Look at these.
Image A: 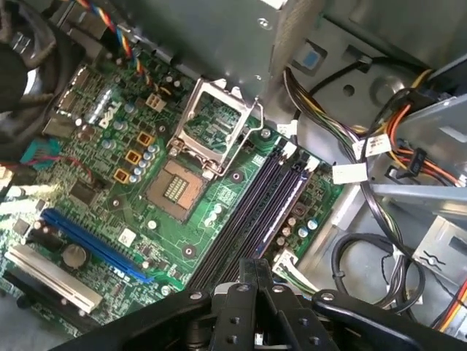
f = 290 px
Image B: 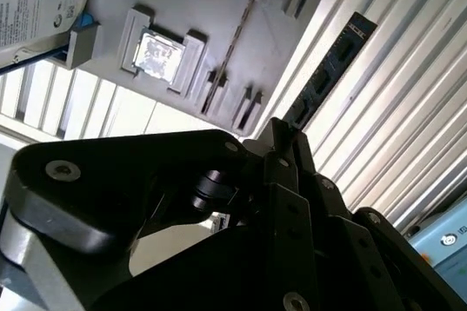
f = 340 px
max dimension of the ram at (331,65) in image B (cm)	5.3
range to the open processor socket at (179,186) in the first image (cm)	24.4
